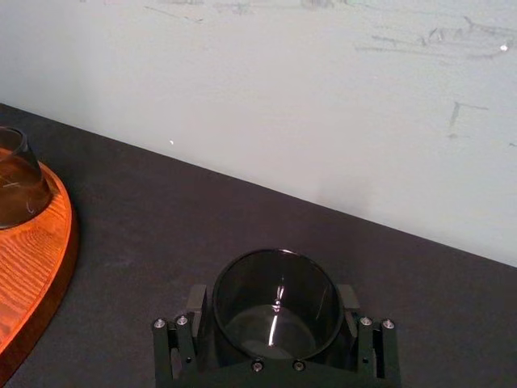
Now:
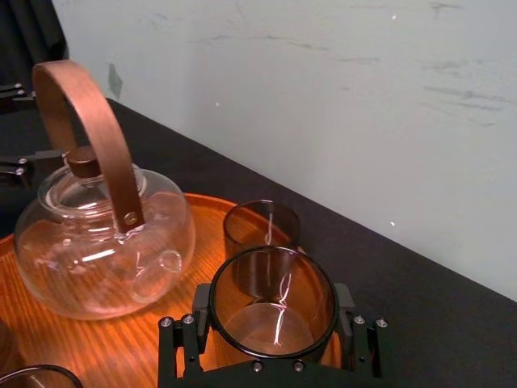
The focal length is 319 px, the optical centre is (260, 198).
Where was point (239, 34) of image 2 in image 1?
out of view
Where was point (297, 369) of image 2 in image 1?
on the gripper
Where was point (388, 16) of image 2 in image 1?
out of view
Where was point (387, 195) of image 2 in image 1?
[156, 118]
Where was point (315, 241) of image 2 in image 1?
[88, 175]
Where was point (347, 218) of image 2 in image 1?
[132, 150]
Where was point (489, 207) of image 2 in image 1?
[228, 110]
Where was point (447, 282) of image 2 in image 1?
[213, 189]
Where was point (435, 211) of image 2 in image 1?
[195, 125]
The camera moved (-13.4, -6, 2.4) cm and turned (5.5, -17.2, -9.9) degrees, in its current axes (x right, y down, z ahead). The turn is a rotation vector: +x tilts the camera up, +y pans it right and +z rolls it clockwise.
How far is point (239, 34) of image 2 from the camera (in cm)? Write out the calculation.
Match in image 1: out of view, so can't triangulate
Depth by eye ≈ 41.3 cm
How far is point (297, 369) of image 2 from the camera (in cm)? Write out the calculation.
Match in image 1: it moves with the camera, so can't triangulate
Depth by eye ≈ 12.2 cm
